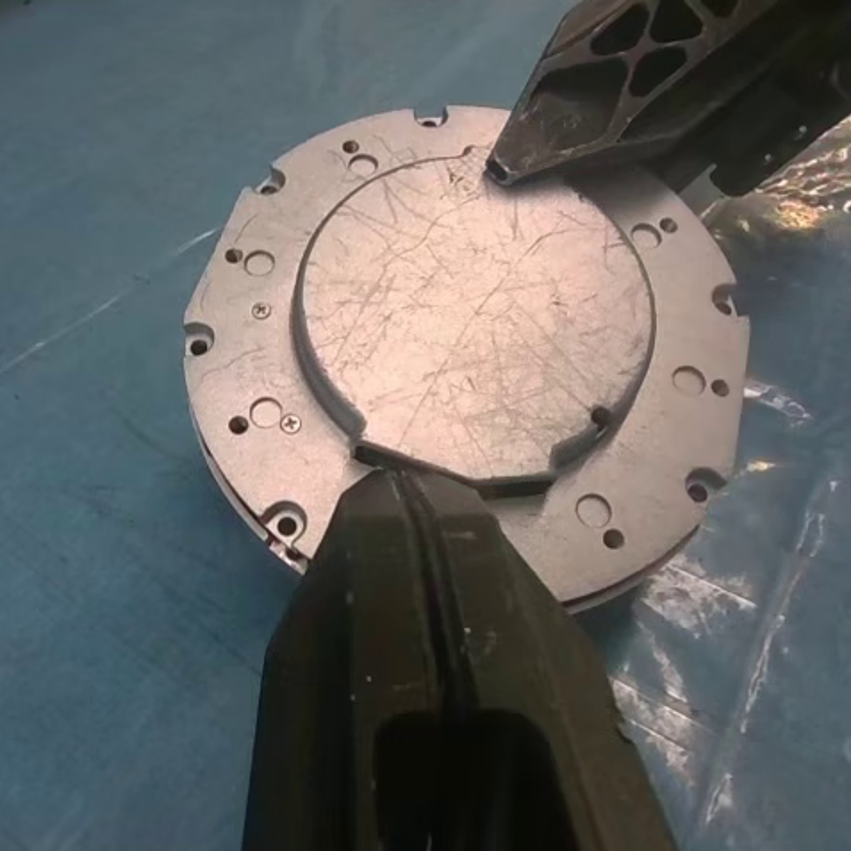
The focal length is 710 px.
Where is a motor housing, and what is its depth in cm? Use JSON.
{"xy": [464, 339], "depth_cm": 11.0}
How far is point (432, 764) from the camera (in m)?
0.059
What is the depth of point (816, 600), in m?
0.126
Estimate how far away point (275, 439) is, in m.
0.109
